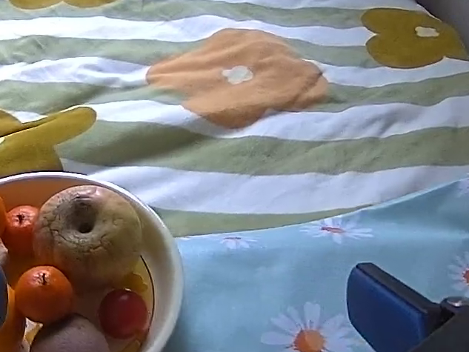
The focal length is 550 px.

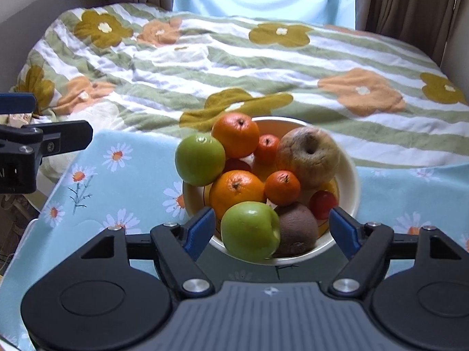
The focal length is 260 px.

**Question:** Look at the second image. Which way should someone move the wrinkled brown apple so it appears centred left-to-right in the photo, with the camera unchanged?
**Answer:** left

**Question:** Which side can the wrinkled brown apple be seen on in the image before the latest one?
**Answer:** left

